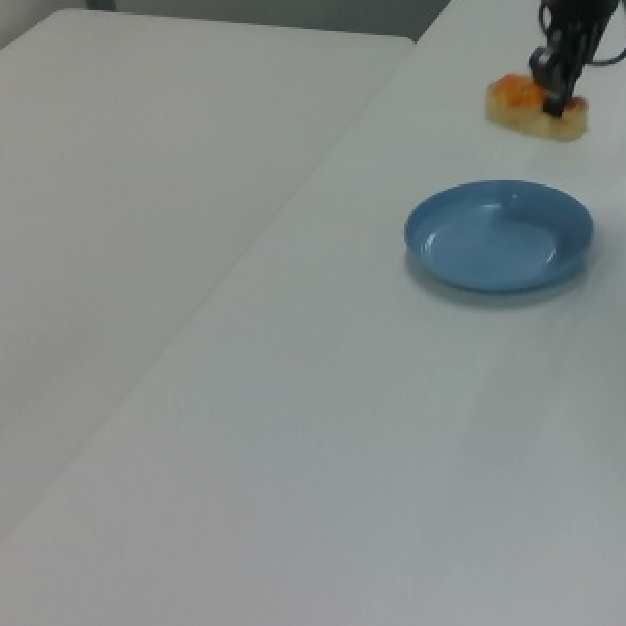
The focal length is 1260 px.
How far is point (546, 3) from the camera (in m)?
1.176
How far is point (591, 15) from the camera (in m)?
1.163
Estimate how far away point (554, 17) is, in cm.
117.5
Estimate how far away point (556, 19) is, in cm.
117.5
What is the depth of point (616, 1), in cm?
116.9
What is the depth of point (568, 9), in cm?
116.1
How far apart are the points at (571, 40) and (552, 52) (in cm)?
2.4
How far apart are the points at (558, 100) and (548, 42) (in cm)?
8.8
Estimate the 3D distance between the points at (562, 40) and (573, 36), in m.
0.018
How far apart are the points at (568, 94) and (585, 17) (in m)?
0.121
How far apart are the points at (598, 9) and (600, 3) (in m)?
0.007
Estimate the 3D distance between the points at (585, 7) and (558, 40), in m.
0.044
